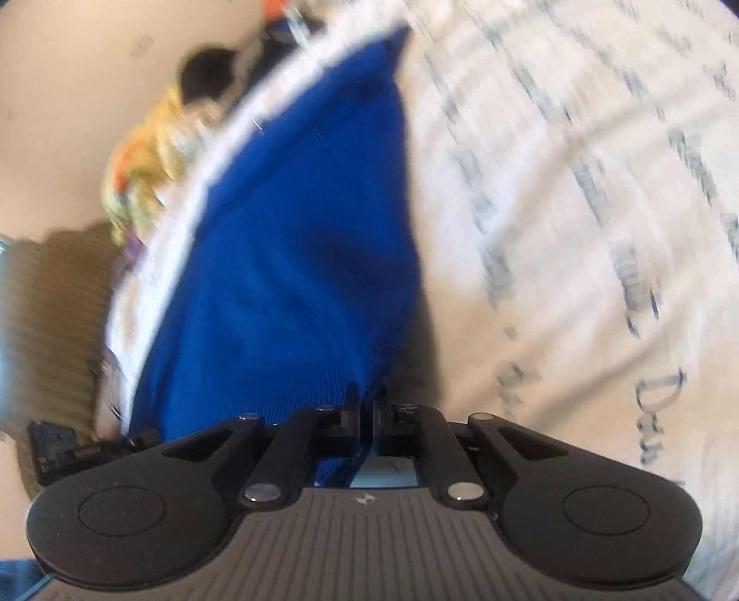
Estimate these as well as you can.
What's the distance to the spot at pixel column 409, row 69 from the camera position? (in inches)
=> 11.4 inches.
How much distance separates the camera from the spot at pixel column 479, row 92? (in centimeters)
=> Roughly 21.3 centimeters.
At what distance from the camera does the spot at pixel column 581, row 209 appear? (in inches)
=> The depth is 5.5 inches.
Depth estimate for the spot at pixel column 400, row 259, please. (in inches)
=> It's 8.1 inches away.
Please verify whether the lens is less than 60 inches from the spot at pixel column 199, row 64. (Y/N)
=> Y
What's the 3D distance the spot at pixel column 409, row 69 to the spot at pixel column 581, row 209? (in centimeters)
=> Around 25.5 centimeters, point to point.
